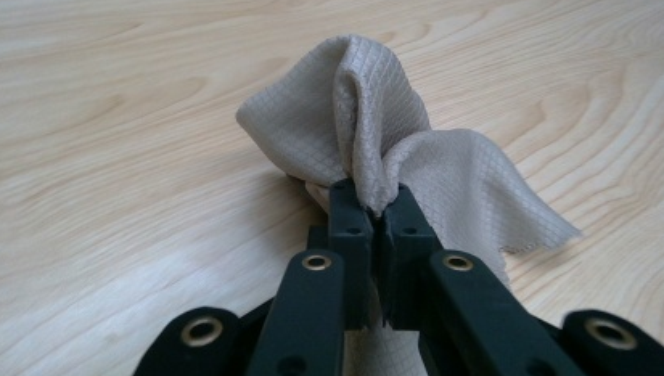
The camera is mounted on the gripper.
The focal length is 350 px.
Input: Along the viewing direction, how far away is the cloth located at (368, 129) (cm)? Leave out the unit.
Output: 9.2
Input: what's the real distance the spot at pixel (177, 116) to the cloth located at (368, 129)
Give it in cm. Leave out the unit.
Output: 12.0
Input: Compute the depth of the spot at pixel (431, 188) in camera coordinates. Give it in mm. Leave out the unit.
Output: 144
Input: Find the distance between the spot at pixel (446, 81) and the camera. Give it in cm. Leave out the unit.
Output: 22.0
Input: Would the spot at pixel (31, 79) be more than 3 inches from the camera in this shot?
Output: yep
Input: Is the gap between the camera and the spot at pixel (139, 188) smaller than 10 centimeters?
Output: nope
